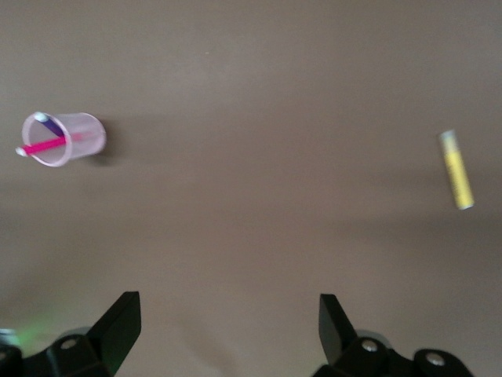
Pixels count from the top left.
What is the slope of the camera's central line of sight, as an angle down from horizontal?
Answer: 71 deg
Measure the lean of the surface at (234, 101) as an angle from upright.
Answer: 90 deg
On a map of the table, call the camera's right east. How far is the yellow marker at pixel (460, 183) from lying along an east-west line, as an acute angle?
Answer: 69 deg
